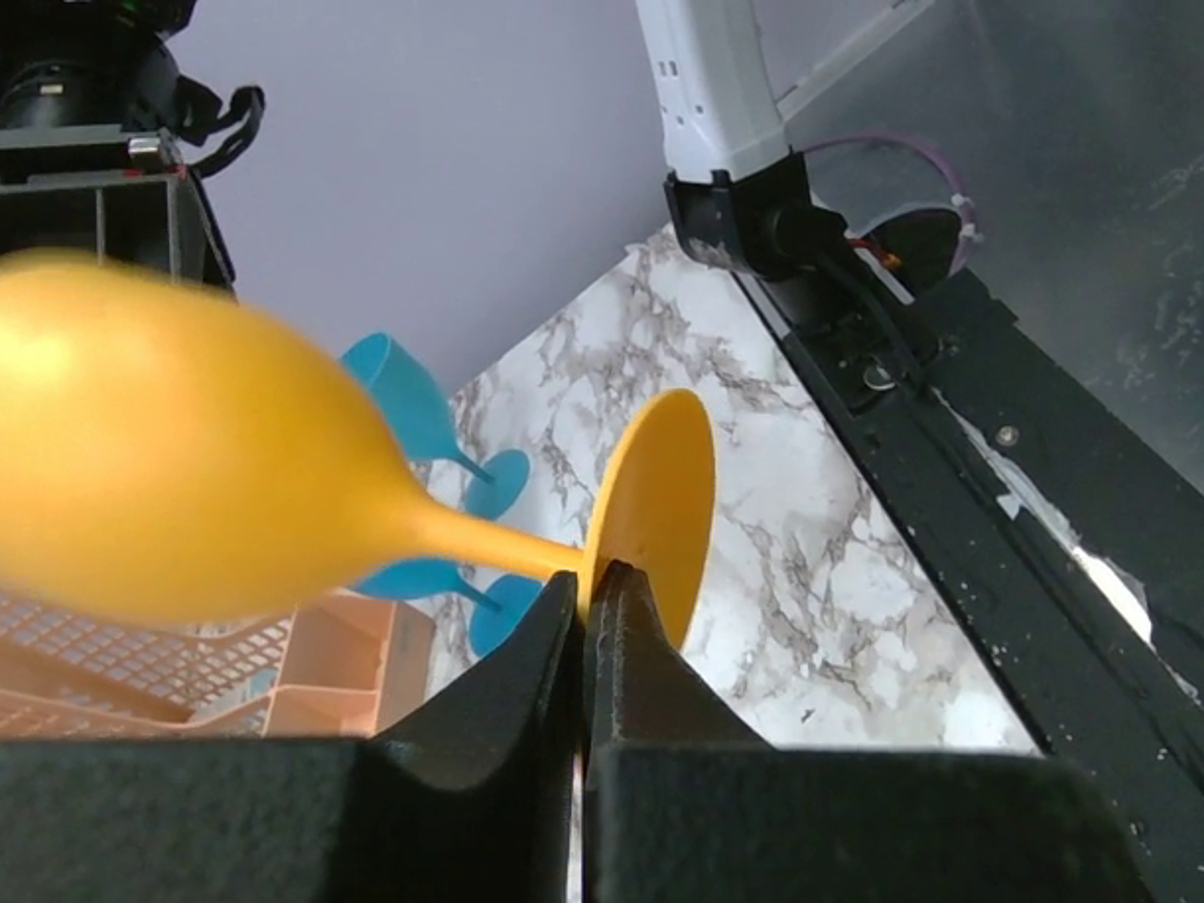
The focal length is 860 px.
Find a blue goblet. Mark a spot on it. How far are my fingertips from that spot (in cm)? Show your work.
Where the fingertips would meet: at (589, 591), depth ≈ 14.9 cm
Blue goblet: at (387, 369), depth ≈ 62.8 cm
Ahead = object depth − fingertip depth = 62.8 − 14.9 = 47.9 cm
Right of the fingertips ≈ -17.2 cm
Down from the fingertips ≈ -10.3 cm
Straight-line distance = √(ahead² + right² + down²) = √(47.9² + (-17.2)² + (-10.3)²) = 51.9 cm
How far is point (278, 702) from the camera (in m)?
0.62
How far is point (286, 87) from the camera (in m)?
0.71
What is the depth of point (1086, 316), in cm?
48.7
